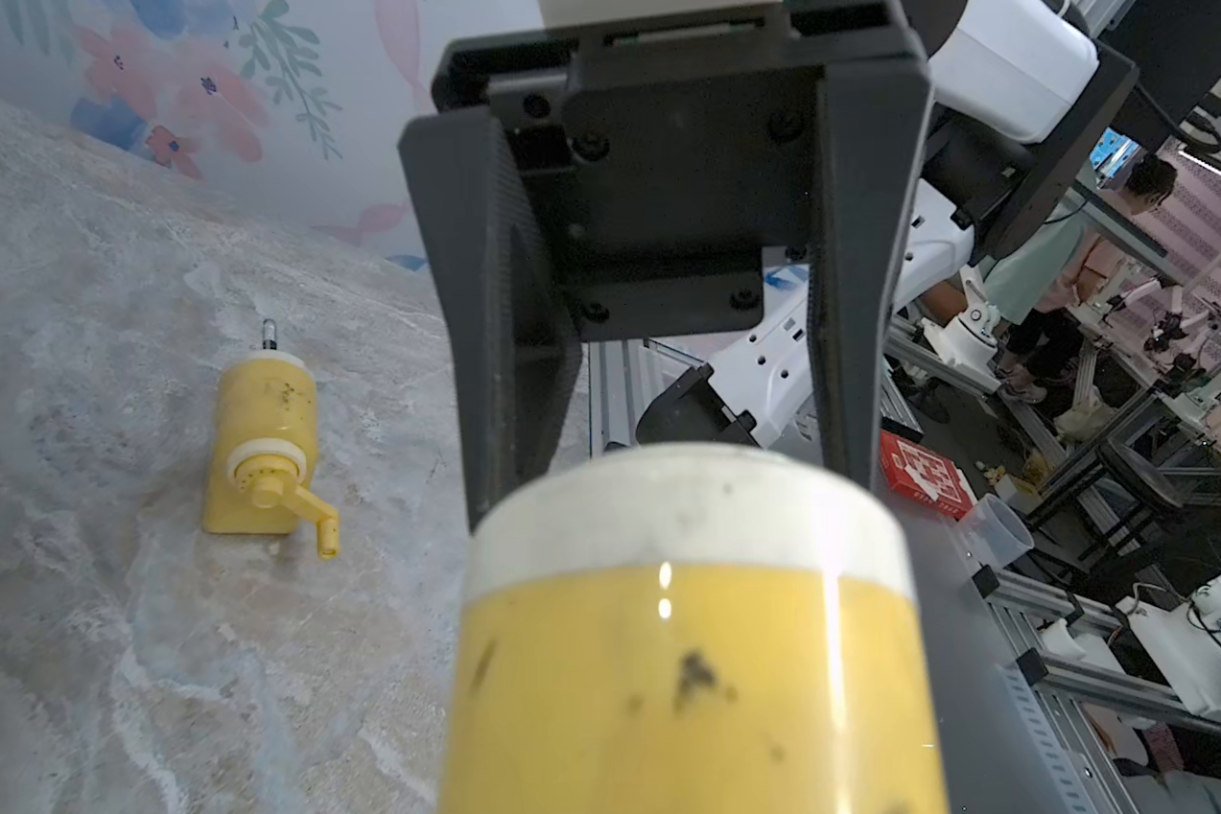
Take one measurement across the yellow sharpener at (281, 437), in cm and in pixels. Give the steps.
True size ≈ 9.5 cm
Edges: (271, 533), (290, 356)
Apparent size = √((290 − 271)² + (533 − 356)²) = 178 px
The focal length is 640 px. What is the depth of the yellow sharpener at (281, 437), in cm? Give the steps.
Distance = focal length × true size / apparent size = 640 × 9.5 / 178 = 34.2 cm
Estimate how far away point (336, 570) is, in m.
0.382
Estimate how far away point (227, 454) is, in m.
0.324
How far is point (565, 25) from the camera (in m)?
0.135
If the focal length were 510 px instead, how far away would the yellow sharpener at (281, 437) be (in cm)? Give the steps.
Distance = focal length × true size / apparent size = 510 × 9.5 / 178 = 27.2 cm
